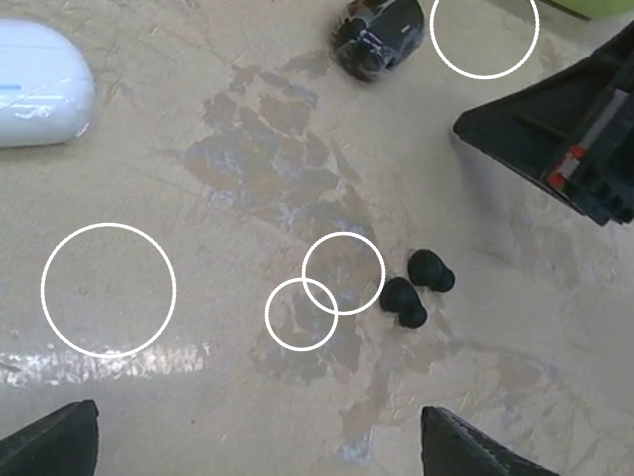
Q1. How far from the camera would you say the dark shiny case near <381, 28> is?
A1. 298 mm

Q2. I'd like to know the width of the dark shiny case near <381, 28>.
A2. 37 mm

